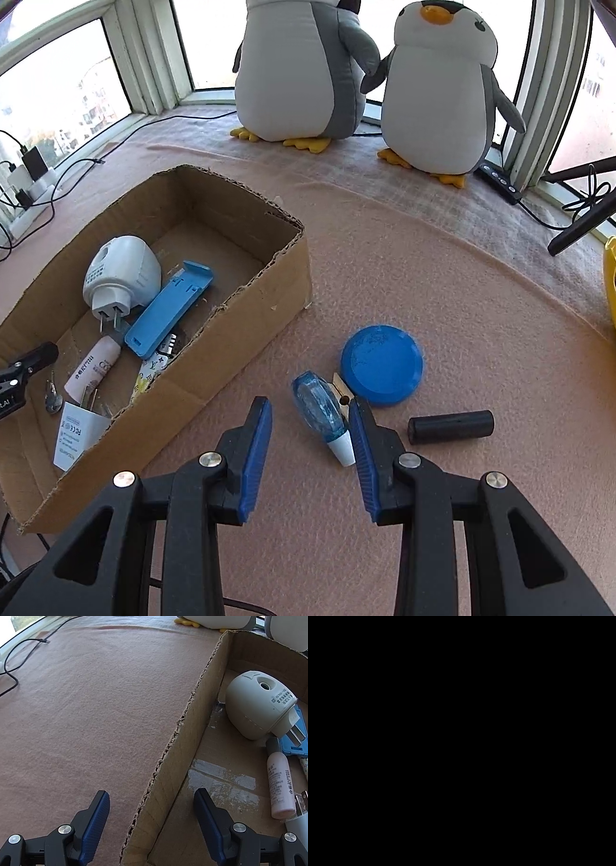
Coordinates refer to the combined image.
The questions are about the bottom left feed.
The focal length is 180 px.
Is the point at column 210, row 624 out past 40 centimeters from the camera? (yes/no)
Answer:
no
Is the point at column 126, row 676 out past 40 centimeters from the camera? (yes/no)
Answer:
no
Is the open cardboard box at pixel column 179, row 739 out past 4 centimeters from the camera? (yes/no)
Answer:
yes
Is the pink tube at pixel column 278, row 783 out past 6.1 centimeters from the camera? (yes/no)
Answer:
yes
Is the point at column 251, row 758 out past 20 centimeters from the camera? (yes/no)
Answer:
no
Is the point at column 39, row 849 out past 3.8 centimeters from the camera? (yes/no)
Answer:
yes
